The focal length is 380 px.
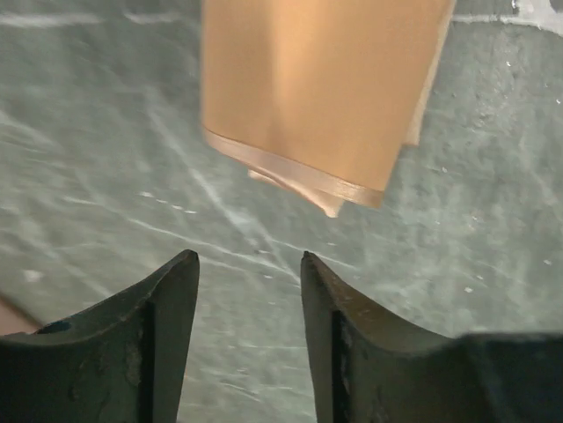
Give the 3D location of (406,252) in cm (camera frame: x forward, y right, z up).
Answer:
(23.3, 7.5, -2.5)

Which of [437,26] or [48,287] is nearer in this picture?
[437,26]

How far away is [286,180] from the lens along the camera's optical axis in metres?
0.19

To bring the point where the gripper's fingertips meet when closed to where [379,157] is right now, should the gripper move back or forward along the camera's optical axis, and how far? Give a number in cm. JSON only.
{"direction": "forward", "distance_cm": 2.4}

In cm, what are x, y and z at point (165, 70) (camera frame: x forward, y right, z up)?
(20.0, -6.2, 7.5)

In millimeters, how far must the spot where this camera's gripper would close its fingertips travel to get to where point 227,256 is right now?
108

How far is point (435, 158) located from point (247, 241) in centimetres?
12.1

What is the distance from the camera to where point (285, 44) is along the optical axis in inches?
6.40

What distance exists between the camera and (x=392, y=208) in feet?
0.72

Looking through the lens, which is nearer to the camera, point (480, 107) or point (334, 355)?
point (334, 355)

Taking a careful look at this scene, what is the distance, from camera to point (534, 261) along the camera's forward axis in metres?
0.22

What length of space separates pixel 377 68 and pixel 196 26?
0.09 meters

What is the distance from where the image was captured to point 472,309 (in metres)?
0.25

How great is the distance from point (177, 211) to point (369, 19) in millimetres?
155

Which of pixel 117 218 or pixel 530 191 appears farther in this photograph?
pixel 117 218

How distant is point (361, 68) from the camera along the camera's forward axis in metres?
0.16

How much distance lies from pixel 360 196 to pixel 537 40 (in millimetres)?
103

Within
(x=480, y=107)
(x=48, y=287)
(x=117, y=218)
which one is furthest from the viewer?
(x=48, y=287)

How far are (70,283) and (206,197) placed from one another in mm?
144

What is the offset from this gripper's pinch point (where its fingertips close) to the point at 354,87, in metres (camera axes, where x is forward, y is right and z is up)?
(0.017, 0.045, 0.072)

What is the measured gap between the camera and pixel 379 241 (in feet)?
0.76

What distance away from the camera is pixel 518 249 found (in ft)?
0.73

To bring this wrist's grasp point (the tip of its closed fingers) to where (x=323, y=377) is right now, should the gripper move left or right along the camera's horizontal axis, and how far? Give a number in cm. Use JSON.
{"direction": "right", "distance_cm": 2.6}

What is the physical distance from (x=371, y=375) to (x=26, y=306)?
13.32 inches

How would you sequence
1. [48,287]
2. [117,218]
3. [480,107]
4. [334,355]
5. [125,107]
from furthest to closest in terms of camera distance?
[48,287], [117,218], [125,107], [480,107], [334,355]

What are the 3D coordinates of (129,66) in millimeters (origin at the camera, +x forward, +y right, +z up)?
(202, -82, 78)

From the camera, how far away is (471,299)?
0.795 feet
